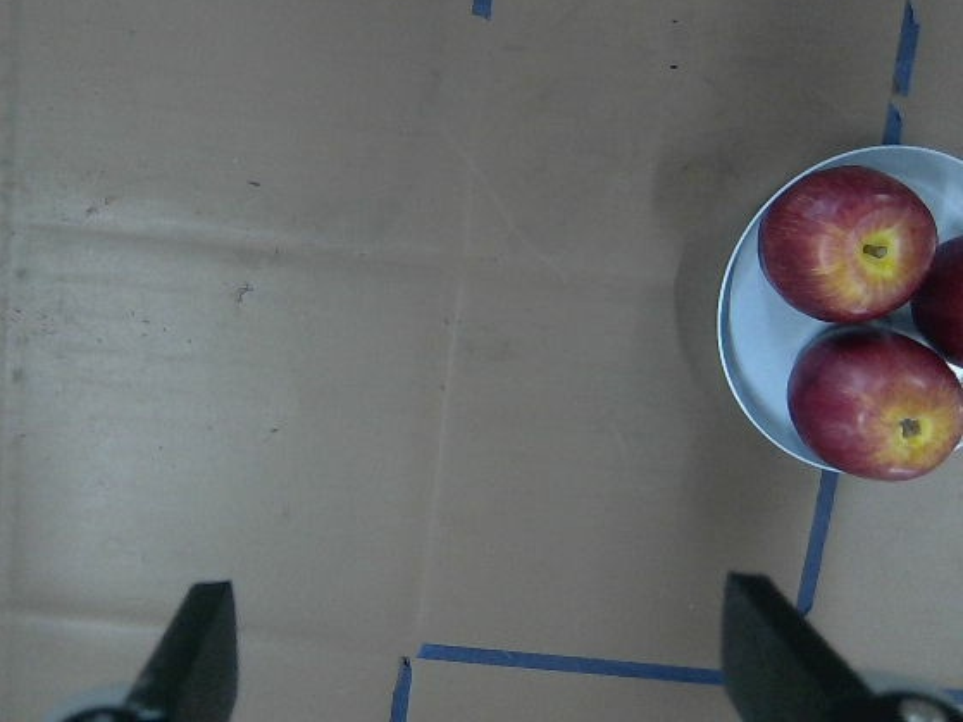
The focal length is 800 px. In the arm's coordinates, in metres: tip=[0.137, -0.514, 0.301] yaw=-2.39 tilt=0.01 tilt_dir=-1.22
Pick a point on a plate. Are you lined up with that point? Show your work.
Plate: at (762, 333)
Going straight down, the gripper lands at: (435, 366)
Gap right in the image ≈ 0.188 m
Gap up in the image ≈ 0.018 m
Image right, in the arm's axes = (cos(yaw), sin(yaw)) = (cos(-2.39), sin(-2.39)) = (-0.731, -0.683)
Image up, in the arm's axes = (-sin(yaw), cos(yaw)) = (0.683, -0.731)
Move = gap right * image right + gap up * image up = 0.188 * (-0.731, -0.683) + 0.018 * (0.683, -0.731) = (-0.125, -0.142) m
Target = tip + move = (0.137, -0.514) + (-0.125, -0.142) = (0.012, -0.656) m
Distance to move = sqrt((-0.125)^2 + (-0.142)^2) = 0.189 m
Lined up (within 0.02 m)? 0.189 >= 0.02, so no
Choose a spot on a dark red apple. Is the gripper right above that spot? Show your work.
Dark red apple: at (938, 300)
Going straight down, the gripper lands at: (435, 366)
Gap right in the image ≈ 0.266 m
Gap up in the image ≈ 0.037 m
Image right, in the arm's axes = (cos(yaw), sin(yaw)) = (cos(-2.39), sin(-2.39)) = (-0.731, -0.683)
Image up, in the arm's axes = (-sin(yaw), cos(yaw)) = (0.683, -0.731)
Move = gap right * image right + gap up * image up = 0.266 * (-0.731, -0.683) + 0.037 * (0.683, -0.731) = (-0.169, -0.209) m
Target = tip + move = (0.137, -0.514) + (-0.169, -0.209) = (-0.032, -0.723) m
Distance to move = sqrt((-0.169)^2 + (-0.209)^2) = 0.269 m
Lined up (within 0.02 m)? 0.269 >= 0.02, so no
